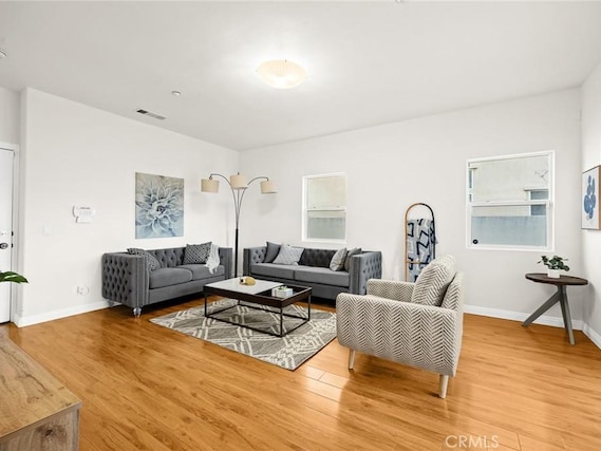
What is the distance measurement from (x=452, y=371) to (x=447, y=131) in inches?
130

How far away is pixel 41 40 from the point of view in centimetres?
271

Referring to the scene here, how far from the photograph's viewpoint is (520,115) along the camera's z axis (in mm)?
3587

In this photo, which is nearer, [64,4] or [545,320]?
[64,4]

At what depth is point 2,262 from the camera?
368 centimetres

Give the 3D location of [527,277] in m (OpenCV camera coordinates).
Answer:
(2.48, 0.57, 3.10)

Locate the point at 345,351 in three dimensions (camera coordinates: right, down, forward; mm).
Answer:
(445, 1212, 2823)

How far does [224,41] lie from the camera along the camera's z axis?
260 centimetres

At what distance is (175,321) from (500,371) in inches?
134

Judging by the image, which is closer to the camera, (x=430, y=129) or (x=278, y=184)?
(x=430, y=129)

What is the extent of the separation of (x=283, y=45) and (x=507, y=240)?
3533 millimetres

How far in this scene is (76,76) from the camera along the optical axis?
10.9 feet

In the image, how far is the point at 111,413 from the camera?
1945mm

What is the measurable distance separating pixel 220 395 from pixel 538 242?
3950mm

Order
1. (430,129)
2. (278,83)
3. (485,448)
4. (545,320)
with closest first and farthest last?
1. (485,448)
2. (278,83)
3. (545,320)
4. (430,129)

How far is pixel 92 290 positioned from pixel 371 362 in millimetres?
3873

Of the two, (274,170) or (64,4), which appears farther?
(274,170)

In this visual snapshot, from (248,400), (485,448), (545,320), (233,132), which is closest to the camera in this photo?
(485,448)

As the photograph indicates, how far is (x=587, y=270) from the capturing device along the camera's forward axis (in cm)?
310

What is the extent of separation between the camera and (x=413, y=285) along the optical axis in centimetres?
268

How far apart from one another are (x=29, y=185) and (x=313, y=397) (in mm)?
4023

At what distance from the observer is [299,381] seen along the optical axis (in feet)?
7.50

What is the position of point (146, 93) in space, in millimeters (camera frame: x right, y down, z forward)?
(-1875, -1615, 3705)
